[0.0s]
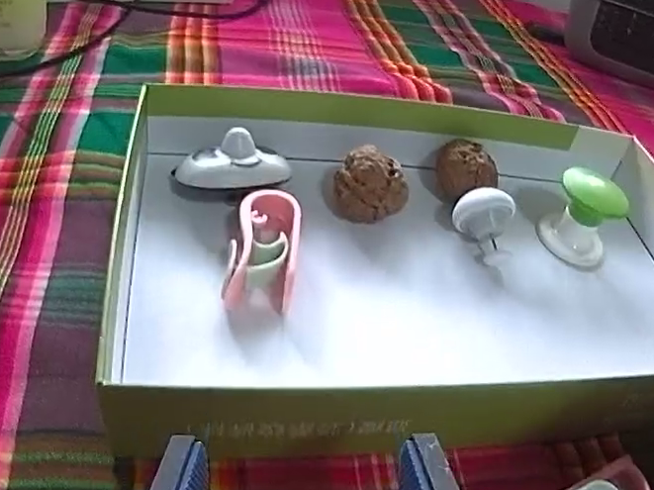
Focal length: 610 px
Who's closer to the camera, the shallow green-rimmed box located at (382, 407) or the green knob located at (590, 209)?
The shallow green-rimmed box, it seems.
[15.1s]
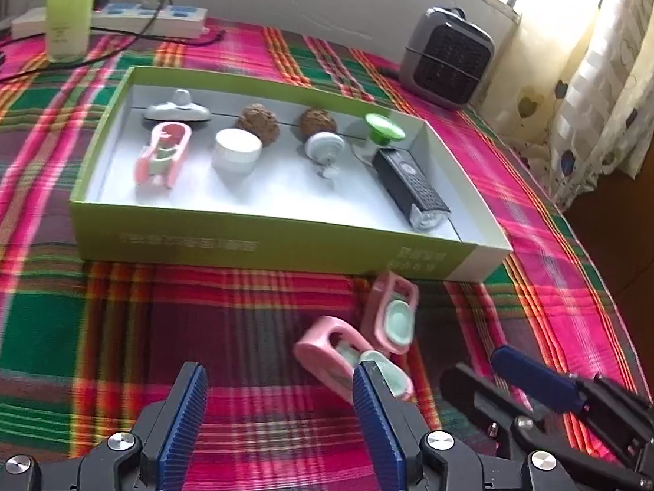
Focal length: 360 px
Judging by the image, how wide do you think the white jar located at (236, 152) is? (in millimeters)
It measures about 28 millimeters.
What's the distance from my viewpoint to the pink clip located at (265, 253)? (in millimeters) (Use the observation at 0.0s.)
Roughly 207 millimeters from the viewpoint.
